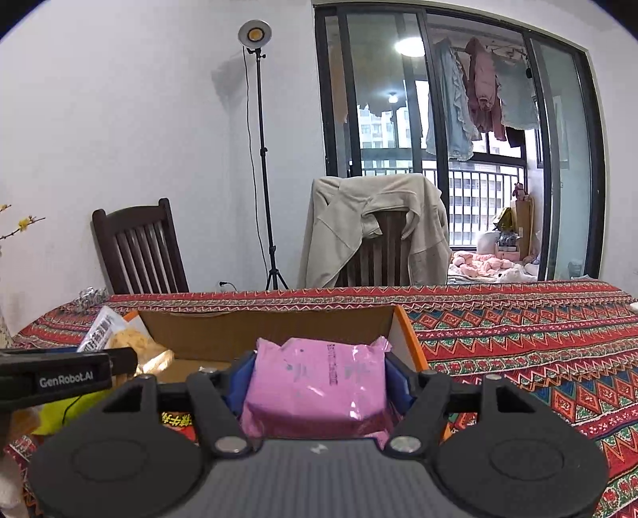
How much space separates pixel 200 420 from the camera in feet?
0.208

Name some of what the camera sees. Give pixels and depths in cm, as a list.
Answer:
- beige jacket (375,227): 103.8 cm
- pink packet (319,382): 10.8 cm
- dark wooden chair (140,251): 87.9 cm
- light stand (263,159): 149.8 cm

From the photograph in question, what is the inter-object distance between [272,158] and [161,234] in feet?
2.831

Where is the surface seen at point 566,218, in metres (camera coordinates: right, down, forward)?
(1.940, -0.545, 1.689)

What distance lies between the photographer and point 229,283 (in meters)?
1.681

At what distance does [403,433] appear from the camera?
6.0cm

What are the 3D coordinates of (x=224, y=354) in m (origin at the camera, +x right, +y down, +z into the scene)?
(-0.115, 0.081, 0.340)

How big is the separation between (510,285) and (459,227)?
321.3cm

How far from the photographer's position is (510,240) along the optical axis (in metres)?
3.067

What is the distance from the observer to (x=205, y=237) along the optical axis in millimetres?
1411

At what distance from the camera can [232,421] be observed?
0.064 m

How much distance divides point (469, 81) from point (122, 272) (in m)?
2.831

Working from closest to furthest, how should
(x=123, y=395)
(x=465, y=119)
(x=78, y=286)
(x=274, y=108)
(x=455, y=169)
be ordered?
(x=123, y=395), (x=78, y=286), (x=274, y=108), (x=465, y=119), (x=455, y=169)

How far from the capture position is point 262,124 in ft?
4.766

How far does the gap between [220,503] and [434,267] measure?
1.049 meters

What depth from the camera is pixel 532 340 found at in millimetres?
319

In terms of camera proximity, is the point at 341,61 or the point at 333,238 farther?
the point at 341,61

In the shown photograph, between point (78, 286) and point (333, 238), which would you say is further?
point (333, 238)
